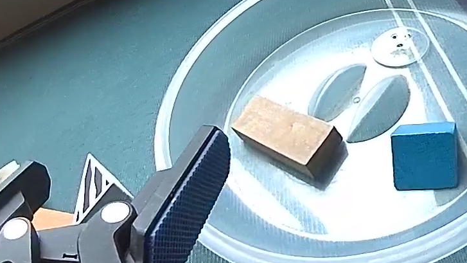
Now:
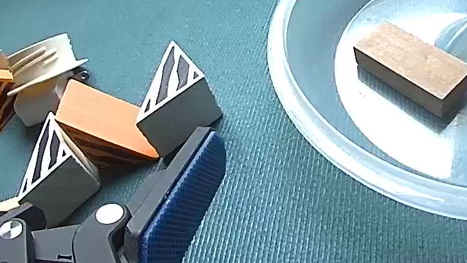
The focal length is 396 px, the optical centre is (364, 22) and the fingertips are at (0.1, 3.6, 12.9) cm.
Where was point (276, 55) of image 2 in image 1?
[160, 155]
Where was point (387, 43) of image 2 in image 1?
[258, 118]
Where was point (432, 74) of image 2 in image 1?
[297, 141]
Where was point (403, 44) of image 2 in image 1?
[271, 116]
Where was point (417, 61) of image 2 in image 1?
[284, 130]
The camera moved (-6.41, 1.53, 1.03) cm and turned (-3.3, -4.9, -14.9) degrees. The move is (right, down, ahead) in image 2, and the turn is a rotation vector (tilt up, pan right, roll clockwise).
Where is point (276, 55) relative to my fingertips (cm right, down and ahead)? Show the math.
Same point in image 1: (160, 155)
Lens distortion: too large to triangulate
Depth by eye ≈ 18.3 cm
Right of the camera ≈ -4.2 cm
Down from the camera ≈ 1.6 cm
Offset = (right, down, depth) - fingertips = (-4.2, 1.6, 18.3) - (0.1, 3.6, 12.9) = (-4.3, -2.0, 5.4) cm
Is that point where the fingertips would close? no
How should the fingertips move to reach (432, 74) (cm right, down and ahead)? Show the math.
Same point in image 1: (297, 141)
Lens distortion: small
Without the rotation = (297, 141) rotated by (3.3, 4.9, 14.9) degrees = (307, 99)
Shift in x = 307 - 432 = -125 px
Pixels from centre = 307 - 364 = -57 px
Depth = (focal length · move right - pixels from centre · move ahead) / shift = (396 · (-6.41) - (-57) · 1.03) / (-125) = (-2538.36 - (-58.71)) / (-125) = -2479.65 / (-125) = 19.8 cm
Right of the camera = (x - centre x) · depth / focal length = (432 - 364) · 19.8 / 396 = 3.4 cm
Down from the camera = (y - centre y) · depth / focal length = (74 - 22) · 19.8 / 396 = 2.6 cm
Offset = (right, down, depth) - fingertips = (3.4, 2.6, 19.8) - (0.1, 3.6, 12.9) = (3.3, -1.0, 6.9) cm
Is that point where the fingertips would close? no
